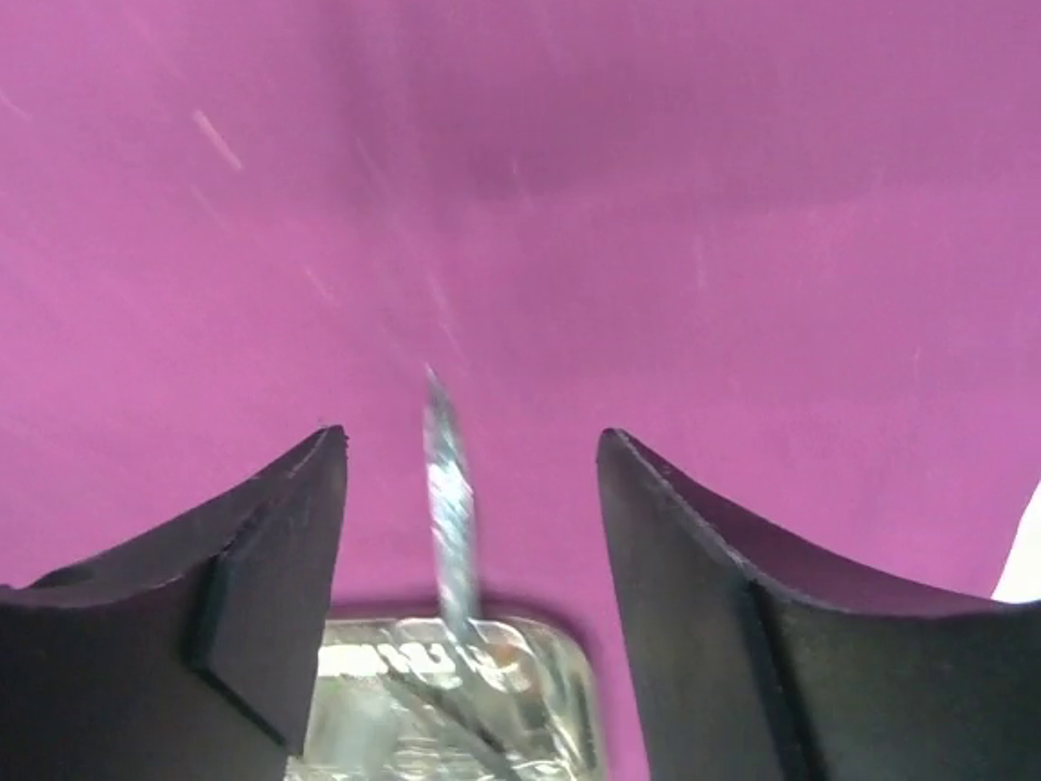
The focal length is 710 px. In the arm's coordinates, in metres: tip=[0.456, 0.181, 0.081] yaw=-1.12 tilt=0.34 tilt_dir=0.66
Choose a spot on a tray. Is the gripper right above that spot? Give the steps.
Tray: pixel (373, 673)
Going straight down, the gripper lands at: (489, 305)
Error right in the picture ≈ -0.050 m
Error up in the picture ≈ -0.191 m
Picture right, in the arm's axes = (cos(yaw), sin(yaw)) = (cos(-1.12), sin(-1.12)) = (0.436, -0.900)
Picture up, in the arm's axes = (-sin(yaw), cos(yaw)) = (0.900, 0.436)
Move = error right * picture right + error up * picture up = -0.050 * (0.436, -0.900) + (-0.191) * (0.900, 0.436) = (-0.194, -0.038) m
New position = tip + move = (0.456, 0.181) + (-0.194, -0.038) = (0.262, 0.143) m
Distance to move = sqrt((-0.194)^2 + (-0.038)^2) = 0.198 m
Lined up (within 0.02 m)? 0.198 >= 0.02, so no
